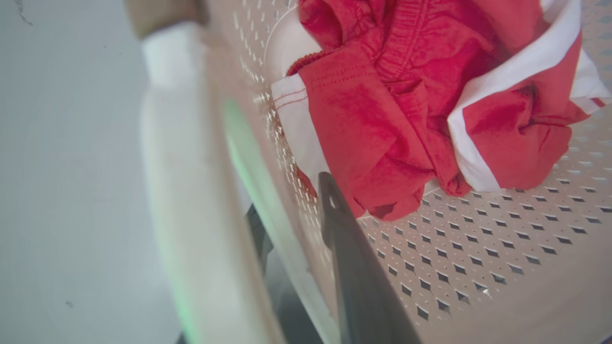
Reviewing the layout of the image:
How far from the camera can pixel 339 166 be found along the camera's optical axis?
177mm

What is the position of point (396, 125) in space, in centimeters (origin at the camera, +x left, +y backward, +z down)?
(-6.9, -17.8, -2.9)

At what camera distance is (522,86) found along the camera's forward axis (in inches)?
6.81

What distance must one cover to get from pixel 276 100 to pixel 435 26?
0.129 m

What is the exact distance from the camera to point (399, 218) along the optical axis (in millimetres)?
216

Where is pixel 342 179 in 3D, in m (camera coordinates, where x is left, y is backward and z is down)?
(-0.028, -0.180, 0.012)

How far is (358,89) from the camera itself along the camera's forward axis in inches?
6.81

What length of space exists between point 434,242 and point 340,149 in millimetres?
117

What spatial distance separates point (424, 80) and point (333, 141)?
0.292 feet

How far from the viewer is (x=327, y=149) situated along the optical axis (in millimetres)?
174

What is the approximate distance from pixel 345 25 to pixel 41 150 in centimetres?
31.8

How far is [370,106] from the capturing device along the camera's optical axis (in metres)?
0.175

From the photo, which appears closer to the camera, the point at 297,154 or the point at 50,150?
the point at 297,154

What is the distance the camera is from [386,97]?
0.175 meters

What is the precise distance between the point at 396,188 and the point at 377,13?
0.449ft

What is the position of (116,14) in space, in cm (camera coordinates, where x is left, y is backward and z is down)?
(17.4, -20.8, -13.8)

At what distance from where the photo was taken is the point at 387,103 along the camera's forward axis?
6.93 inches

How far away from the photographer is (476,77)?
182 millimetres

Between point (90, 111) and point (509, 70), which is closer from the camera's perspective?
point (509, 70)

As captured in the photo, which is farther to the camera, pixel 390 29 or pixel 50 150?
pixel 50 150

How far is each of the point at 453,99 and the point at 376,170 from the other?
8.6 centimetres
